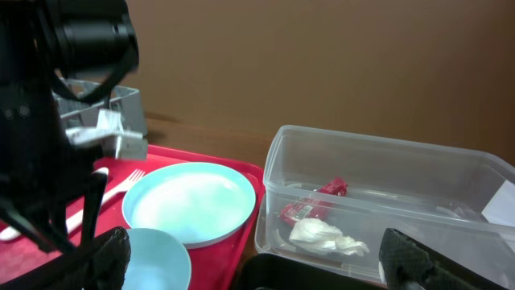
the white tissue located at (315,236) left or right of hand: Right
the white tissue located at (315,236) ahead of fingertips along the approach axis: 0.154 m
